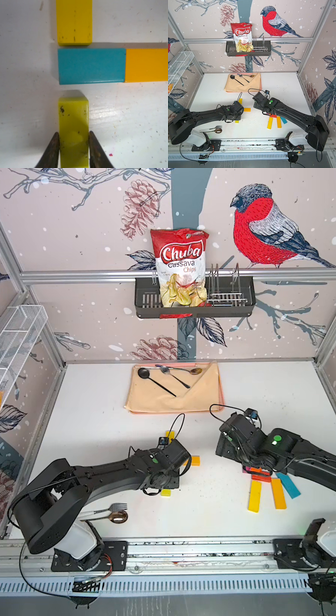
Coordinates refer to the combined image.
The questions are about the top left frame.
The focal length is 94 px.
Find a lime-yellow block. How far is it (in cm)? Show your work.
Position in the image: (73, 113)
Edge pixels: (59, 129), (88, 129)
Size in pixels = 88 − 59 = 29 px
Physical size ≈ 2.6 cm
Depth = focal length × physical size ÷ size in pixels = 94 × 2.6 ÷ 29 = 8.4 cm
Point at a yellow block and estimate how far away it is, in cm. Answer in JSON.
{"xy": [74, 21], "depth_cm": 7.7}
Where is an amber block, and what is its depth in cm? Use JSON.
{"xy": [154, 65], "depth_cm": 8.6}
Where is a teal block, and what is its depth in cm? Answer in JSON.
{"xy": [91, 66], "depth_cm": 8.2}
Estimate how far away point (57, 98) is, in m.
0.098
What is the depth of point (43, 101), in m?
0.097
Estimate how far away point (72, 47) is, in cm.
9.2
